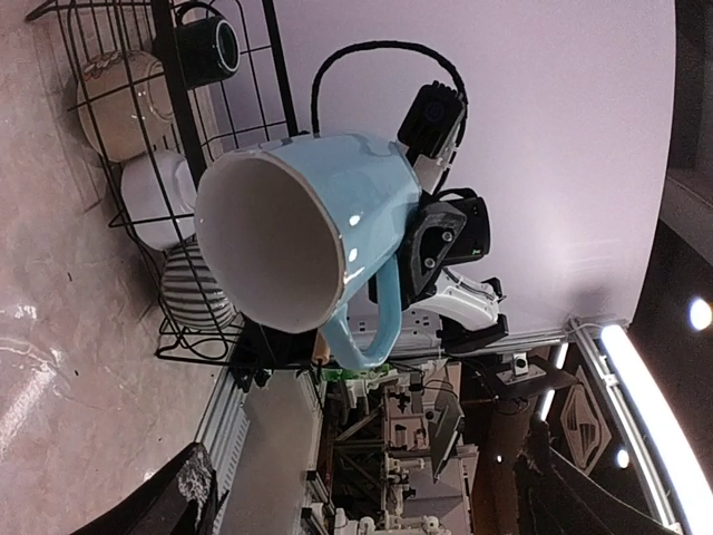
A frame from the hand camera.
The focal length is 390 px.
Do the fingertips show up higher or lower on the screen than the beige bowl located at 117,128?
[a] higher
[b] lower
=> [b] lower
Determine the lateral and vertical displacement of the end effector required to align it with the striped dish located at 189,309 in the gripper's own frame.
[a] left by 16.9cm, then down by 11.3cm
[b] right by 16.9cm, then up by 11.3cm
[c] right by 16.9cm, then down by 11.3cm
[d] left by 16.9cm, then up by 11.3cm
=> [a] left by 16.9cm, then down by 11.3cm
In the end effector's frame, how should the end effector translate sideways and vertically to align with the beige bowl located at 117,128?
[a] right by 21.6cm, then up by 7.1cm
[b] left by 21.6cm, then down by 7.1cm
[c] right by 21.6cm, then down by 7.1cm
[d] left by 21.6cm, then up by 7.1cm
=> [d] left by 21.6cm, then up by 7.1cm
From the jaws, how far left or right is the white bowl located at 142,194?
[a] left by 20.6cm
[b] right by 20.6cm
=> [a] left by 20.6cm
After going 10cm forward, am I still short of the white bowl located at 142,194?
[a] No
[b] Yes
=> [b] Yes
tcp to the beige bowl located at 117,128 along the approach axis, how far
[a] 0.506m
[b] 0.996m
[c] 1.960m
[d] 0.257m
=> [d] 0.257m
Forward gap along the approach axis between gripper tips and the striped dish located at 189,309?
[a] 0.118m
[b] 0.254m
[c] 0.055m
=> [b] 0.254m
